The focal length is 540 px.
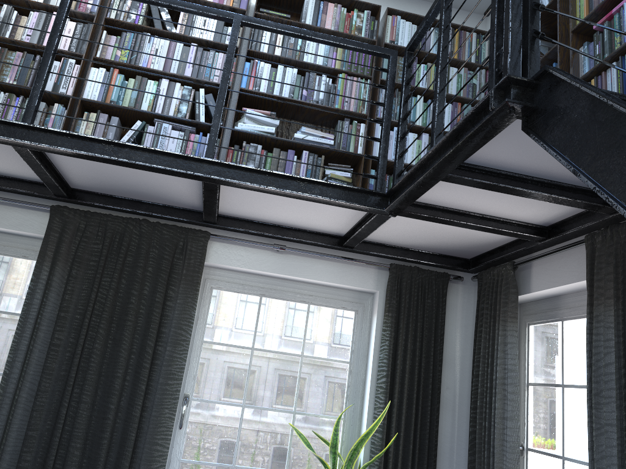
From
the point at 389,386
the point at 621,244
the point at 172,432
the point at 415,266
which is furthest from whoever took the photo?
the point at 415,266

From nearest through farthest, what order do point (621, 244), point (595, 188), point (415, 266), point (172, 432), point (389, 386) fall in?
point (595, 188) → point (621, 244) → point (172, 432) → point (389, 386) → point (415, 266)

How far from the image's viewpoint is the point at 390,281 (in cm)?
346

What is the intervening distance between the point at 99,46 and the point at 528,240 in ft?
9.19

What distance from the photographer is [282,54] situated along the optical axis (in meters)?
3.58

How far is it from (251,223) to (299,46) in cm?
123

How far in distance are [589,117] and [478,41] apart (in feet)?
9.15

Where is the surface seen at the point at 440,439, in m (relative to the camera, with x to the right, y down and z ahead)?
(0.78, 1.40, 3.33)

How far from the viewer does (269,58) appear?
3.57 metres

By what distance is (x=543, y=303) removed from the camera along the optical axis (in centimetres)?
306

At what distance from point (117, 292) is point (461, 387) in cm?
220

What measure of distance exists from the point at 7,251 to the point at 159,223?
3.08 feet

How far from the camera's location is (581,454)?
2.57 metres

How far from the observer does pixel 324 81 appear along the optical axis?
11.7ft

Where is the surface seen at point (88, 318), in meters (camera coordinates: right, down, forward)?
(-1.26, 0.59, 3.04)

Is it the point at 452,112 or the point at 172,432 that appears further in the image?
the point at 452,112

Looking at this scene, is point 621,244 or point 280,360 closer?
point 621,244

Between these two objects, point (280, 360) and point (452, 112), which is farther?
point (452, 112)

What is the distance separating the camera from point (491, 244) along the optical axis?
3.23 meters

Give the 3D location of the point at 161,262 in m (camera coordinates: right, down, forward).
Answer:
(-0.90, 0.30, 3.20)

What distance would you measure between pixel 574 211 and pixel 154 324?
90.1 inches

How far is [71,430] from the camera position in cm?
291

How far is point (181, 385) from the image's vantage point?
3113 millimetres
